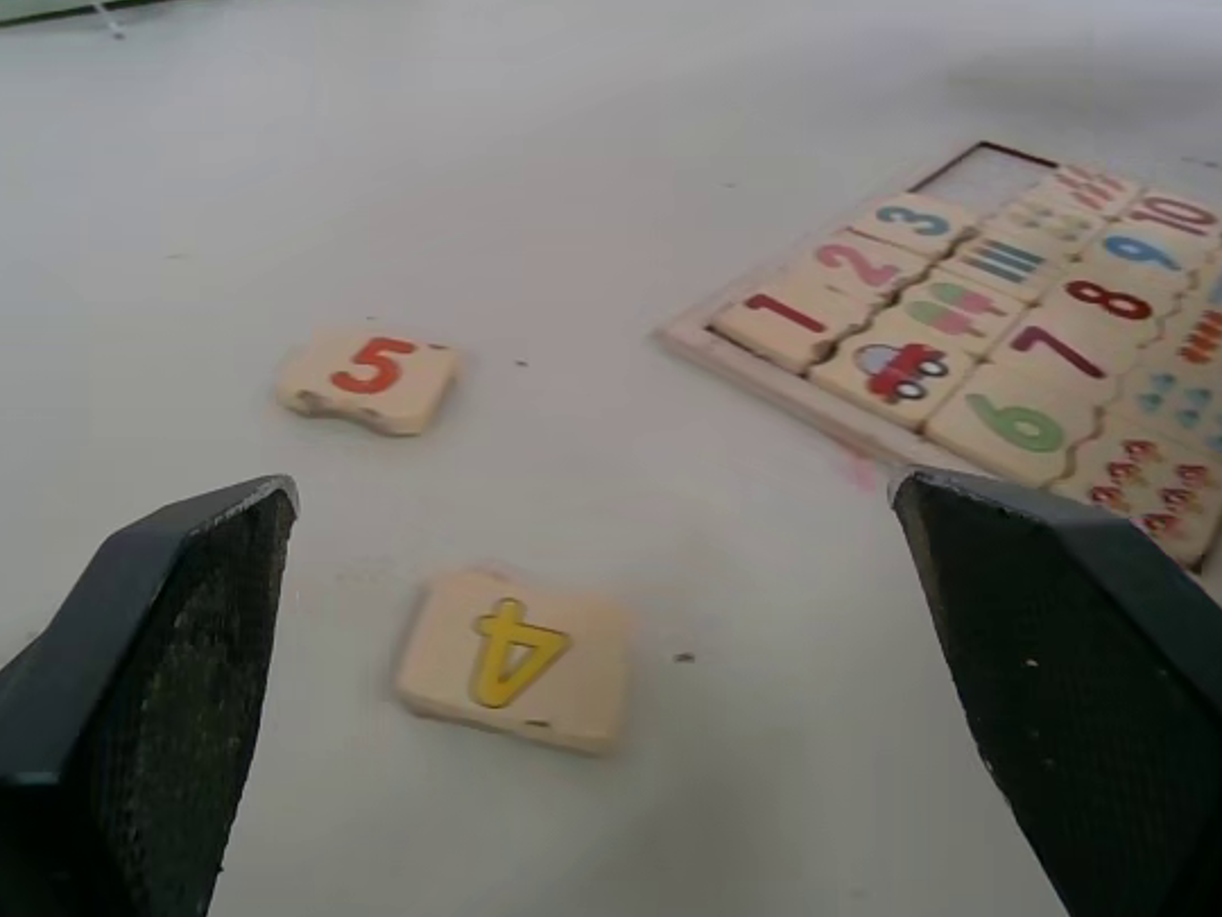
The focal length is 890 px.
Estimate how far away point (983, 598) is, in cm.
8.3
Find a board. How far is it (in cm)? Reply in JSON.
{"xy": [1039, 329], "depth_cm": 22.5}
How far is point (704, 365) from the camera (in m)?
0.21
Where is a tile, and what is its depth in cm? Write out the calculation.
Location: (510, 657)
Edge pixels: (413, 632), (627, 682)
Apparent span = sqrt((627 - 413)^2 + (682 - 632)^2) = 220 px
Physical span: about 3.5 cm
Depth = focal length * physical span / apparent span = 890 * 3.5 / 220 = 14.2 cm
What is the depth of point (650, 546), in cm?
16.8
